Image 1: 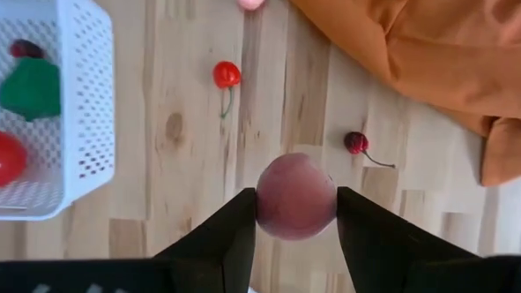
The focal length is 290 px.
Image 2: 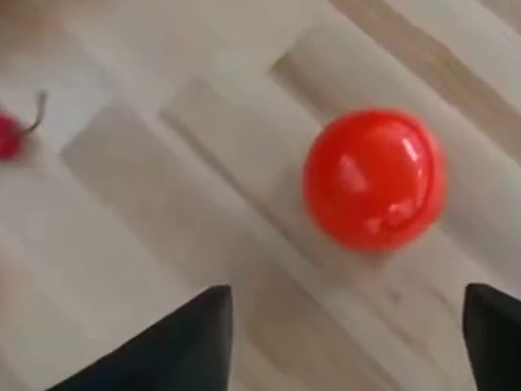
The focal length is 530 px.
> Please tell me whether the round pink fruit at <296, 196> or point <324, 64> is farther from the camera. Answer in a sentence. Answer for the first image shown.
Point <324, 64> is more distant.
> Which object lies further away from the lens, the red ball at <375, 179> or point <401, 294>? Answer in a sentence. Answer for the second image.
Point <401, 294> lies farther out.
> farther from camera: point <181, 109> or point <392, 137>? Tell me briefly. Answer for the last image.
Point <181, 109>, I'd say.
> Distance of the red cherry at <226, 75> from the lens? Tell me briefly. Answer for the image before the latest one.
Roughly 10.8 inches from the viewpoint.
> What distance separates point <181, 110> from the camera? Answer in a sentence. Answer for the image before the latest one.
The camera is 11.8 inches from point <181, 110>.
